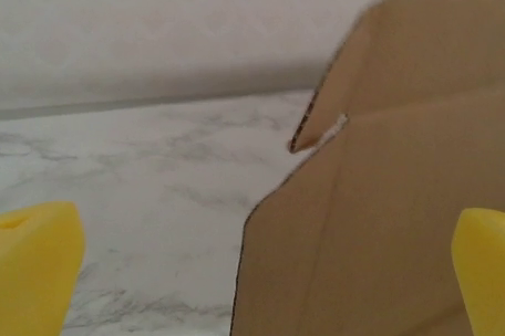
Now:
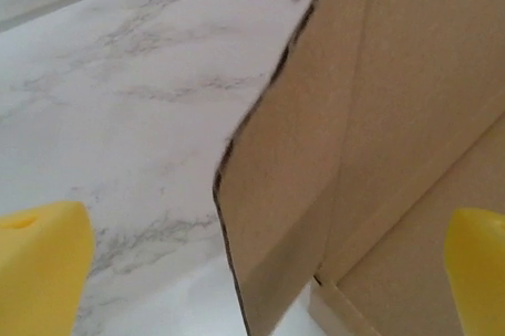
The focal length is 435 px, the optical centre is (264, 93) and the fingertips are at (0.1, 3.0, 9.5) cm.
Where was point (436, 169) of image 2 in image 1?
[401, 321]
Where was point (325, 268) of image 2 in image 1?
out of view
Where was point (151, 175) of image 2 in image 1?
[171, 259]
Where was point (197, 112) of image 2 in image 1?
[221, 220]
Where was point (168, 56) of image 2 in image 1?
[213, 169]
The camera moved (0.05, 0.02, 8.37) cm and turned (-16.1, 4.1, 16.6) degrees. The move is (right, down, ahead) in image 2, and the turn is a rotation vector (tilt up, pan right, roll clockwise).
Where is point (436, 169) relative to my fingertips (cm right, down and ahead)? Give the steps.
Match in image 1: (401, 321)
Lens distortion: small
With the camera's turn undone = (401, 321) rotated by (16.1, -4.1, -16.6) degrees = (394, 143)
Parallax in x = 394 - 436 = -42 px
Pixels from centre = 394 - 264 = 130 px
Depth = (focal length * move right - pixels from centre * move ahead) / parallax = (435 * 0.05 - 130 * 8.37) / (-42) = (21.75 - 1088.1) / (-42) = -1066.35 / (-42) = 25.4 cm
Right of the camera = (x - centre x) * depth / focal length = (436 - 264) * 25.4 / 435 = 10.0 cm
Down from the camera = (y - centre y) * depth / focal length = (169 - 93) * 25.4 / 435 = 4.4 cm
From the fingertips = (right, down, depth) - fingertips = (10.0, 4.4, 25.4) - (0.1, 3.0, 9.5) = (9.9, 1.4, 15.9) cm
Would closing now pinch that exact spot? no
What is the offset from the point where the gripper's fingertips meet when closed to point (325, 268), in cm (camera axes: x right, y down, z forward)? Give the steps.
Match in image 1: out of view, so can't triangulate
Estimated depth: about 19.6 cm
Right of the camera = (x - centre x) * depth / focal length = (325 - 264) * 19.6 / 435 = 2.7 cm
Down from the camera = (y - centre y) * depth / focal length = (268 - 93) * 19.6 / 435 = 7.9 cm
From the fingertips = (right, down, depth) - fingertips = (2.7, 7.9, 19.6) - (0.1, 3.0, 9.5) = (2.6, 4.9, 10.1) cm
Would closing now pinch that exact spot? no
